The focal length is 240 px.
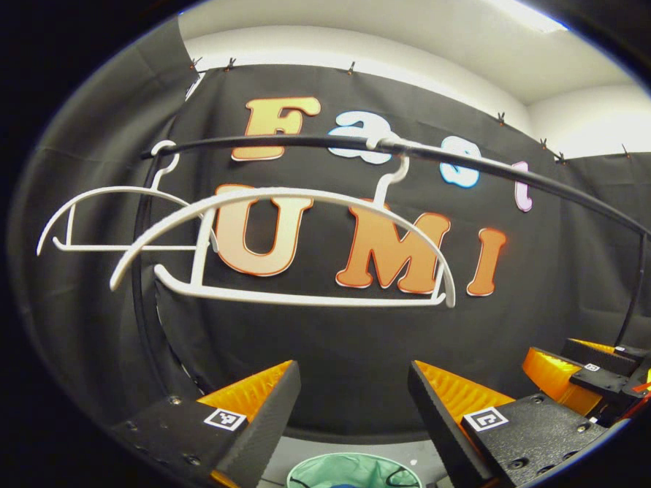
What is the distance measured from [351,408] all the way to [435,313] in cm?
57.3

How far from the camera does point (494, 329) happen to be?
71.9cm

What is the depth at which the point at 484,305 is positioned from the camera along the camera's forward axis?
722 mm

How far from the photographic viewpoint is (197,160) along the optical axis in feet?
2.541

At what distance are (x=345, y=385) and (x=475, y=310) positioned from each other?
0.596m

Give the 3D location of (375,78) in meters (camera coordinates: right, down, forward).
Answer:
(0.176, -0.805, 0.738)

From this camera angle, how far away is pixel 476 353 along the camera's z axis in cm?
71.0

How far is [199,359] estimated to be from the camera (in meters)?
0.794

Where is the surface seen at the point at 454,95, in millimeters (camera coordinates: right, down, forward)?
(561, -805, 749)

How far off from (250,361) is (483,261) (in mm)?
1008

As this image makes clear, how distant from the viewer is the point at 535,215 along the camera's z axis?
0.722 m

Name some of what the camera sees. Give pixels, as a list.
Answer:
- black rail (402, 150)
- pale green laundry hamper (353, 476)

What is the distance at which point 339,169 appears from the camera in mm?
755

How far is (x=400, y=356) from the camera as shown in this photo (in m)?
0.721

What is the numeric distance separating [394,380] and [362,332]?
28.7 centimetres
